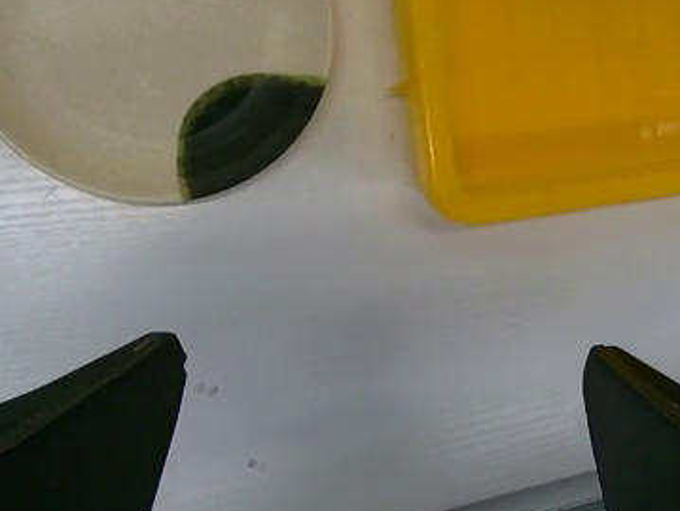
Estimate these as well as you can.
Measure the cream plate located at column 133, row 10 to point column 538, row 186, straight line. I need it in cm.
18.6 cm
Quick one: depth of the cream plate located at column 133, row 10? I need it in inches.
12.7 in
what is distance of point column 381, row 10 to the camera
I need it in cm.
34.6 cm
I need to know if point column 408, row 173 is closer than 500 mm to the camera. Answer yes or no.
yes
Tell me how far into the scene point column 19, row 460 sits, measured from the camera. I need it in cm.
9.3 cm
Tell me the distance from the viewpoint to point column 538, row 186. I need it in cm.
31.0 cm
